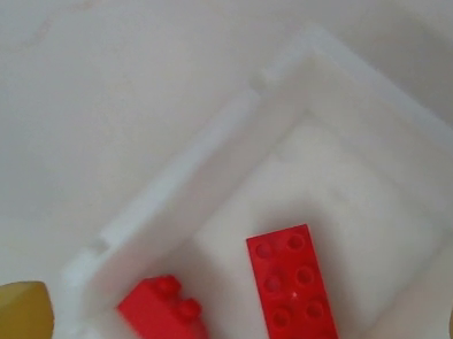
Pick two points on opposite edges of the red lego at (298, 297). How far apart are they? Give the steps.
Physical span ≈ 3.0 cm
Edges: (262, 306), (325, 291)
Span in the image = √((325 - 262)² + (306 - 291)²) = 65 px
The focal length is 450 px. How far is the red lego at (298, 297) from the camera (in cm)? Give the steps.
Depth = focal length · physical span / span in the image = 450 · 3.0 / 65 = 20.8 cm
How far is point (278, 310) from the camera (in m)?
0.210
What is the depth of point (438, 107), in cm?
25.1
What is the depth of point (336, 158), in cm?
24.7
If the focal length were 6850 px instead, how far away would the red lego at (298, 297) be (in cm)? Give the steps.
Depth = focal length · physical span / span in the image = 6850 · 3.0 / 65 = 316.2 cm
